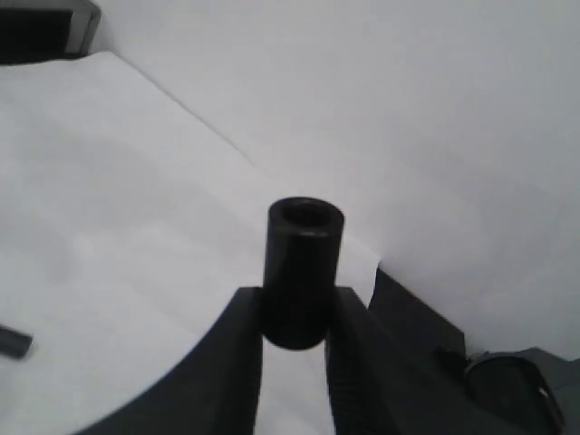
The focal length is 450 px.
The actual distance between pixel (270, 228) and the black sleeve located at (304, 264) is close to 0.012 m.
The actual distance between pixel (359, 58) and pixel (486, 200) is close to 0.234 m.
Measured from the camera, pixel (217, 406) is 0.066 m away.
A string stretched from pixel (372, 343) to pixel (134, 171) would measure 0.499 m.
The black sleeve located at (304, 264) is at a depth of 0.102 m.
